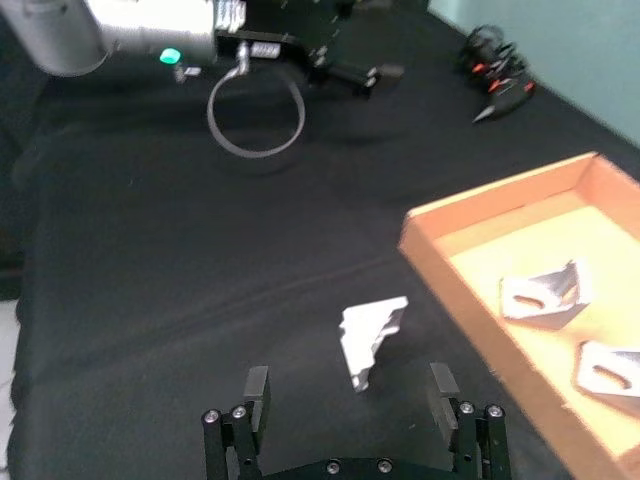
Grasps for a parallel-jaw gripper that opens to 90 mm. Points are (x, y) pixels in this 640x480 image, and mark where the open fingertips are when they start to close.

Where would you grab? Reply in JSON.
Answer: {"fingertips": [[541, 265], [545, 331]]}

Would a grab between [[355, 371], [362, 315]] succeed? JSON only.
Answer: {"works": false, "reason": "finger_hits_object"}

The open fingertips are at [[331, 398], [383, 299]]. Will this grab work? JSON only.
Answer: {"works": true}

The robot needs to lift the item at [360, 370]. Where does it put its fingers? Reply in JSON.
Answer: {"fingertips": [[326, 323], [389, 359]]}

